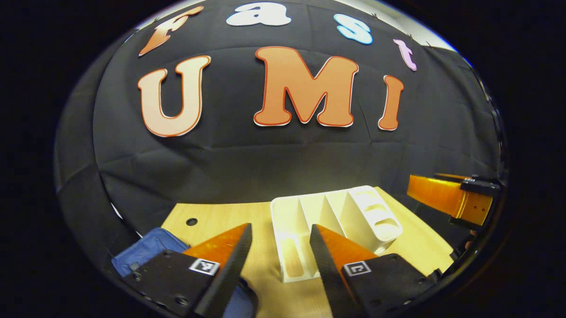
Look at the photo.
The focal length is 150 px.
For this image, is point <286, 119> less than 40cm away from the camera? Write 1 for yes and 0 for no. 0
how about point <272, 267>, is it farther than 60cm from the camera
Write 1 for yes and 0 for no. 0
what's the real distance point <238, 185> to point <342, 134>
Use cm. 48.8cm
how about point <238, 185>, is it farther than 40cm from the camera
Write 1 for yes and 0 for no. 1
